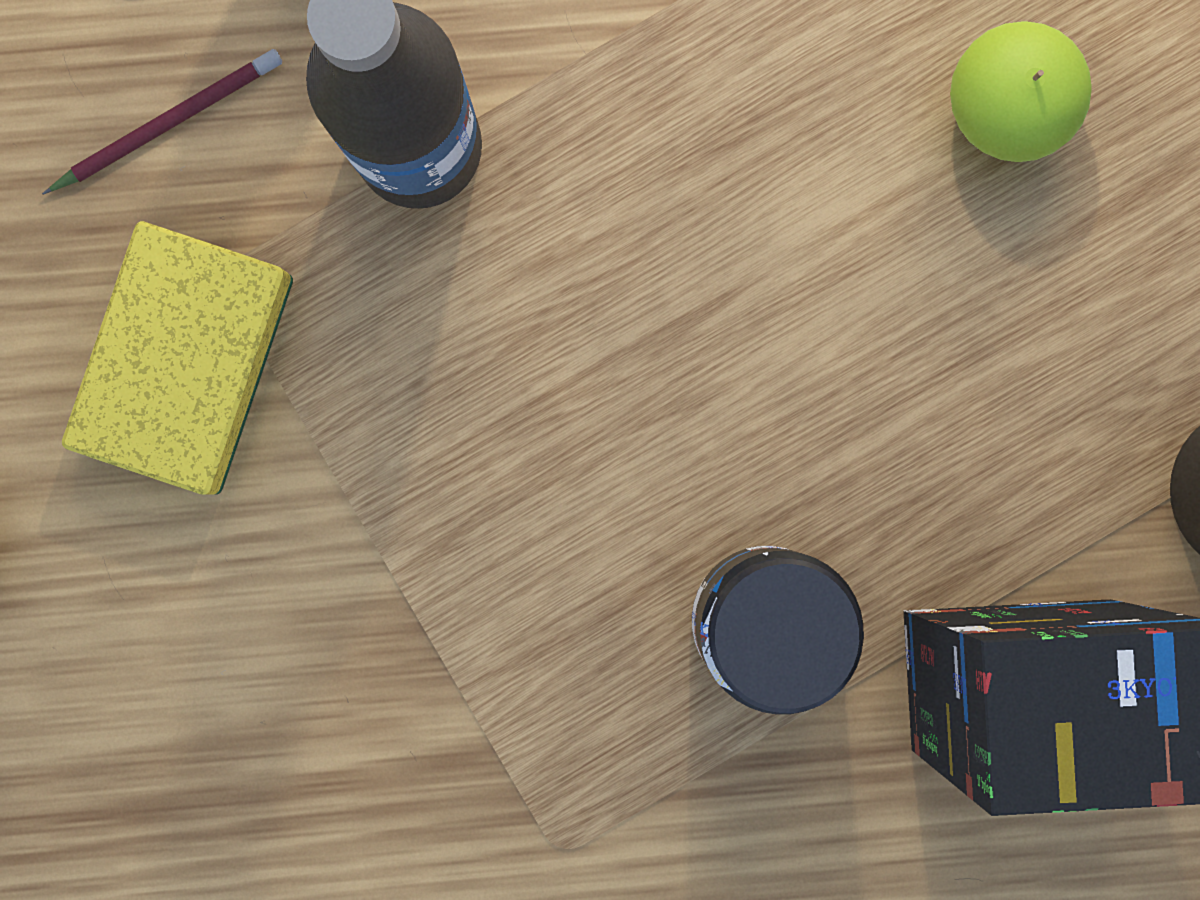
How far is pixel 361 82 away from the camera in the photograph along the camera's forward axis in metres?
0.664

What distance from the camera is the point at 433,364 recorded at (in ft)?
2.818

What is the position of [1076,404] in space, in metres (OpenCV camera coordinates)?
(0.221, -0.021, 0.859)

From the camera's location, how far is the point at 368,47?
63.0 centimetres

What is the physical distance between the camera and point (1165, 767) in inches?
26.76

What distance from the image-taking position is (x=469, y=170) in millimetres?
841

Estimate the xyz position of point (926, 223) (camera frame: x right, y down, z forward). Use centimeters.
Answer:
(15.2, -10.5, 86.1)

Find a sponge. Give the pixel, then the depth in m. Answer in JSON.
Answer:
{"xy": [177, 359], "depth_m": 0.829}

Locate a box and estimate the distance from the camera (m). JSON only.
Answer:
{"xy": [1057, 704], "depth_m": 0.680}

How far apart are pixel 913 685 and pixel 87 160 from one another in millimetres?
448

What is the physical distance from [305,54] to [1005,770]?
17.90 inches

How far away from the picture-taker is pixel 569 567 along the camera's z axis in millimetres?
857

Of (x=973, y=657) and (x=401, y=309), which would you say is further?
(x=401, y=309)

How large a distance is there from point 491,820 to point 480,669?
0.229 feet

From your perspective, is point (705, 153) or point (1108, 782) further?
point (705, 153)

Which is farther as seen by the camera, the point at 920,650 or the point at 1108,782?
the point at 920,650

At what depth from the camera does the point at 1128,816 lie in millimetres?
855

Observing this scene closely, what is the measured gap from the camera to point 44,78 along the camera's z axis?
0.863m

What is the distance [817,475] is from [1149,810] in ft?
0.714
